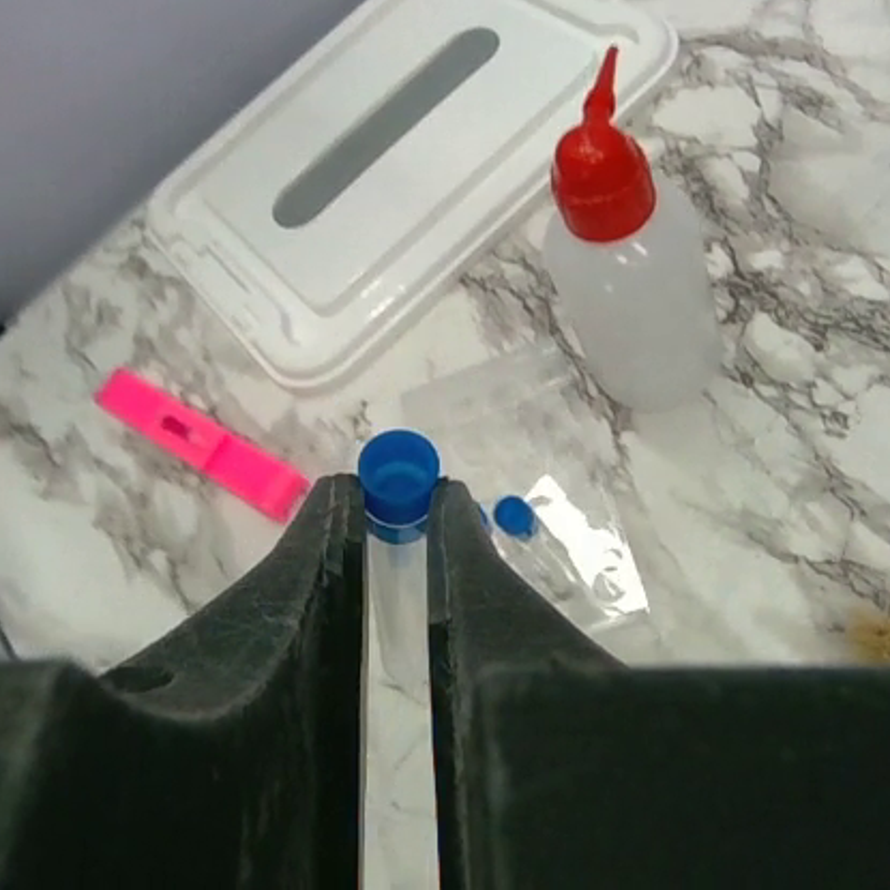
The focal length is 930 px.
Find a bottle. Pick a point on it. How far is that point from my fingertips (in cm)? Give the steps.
Where the fingertips would meet: pixel (401, 499), depth: about 14.9 cm
Bottle: pixel (620, 247), depth: about 32.7 cm
Forward = object depth - fingertip depth = 32.7 - 14.9 = 17.8 cm
Right of the fingertips: about 7.1 cm
Down from the fingertips: about -6.6 cm
Straight-line distance = sqrt(forward^2 + right^2 + down^2) = sqrt(17.8^2 + 7.1^2 + (-6.6)^2) = 20.3 cm
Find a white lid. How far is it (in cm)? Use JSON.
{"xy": [363, 181], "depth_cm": 52.6}
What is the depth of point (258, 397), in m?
0.50
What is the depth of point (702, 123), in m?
0.48
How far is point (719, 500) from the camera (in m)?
0.38
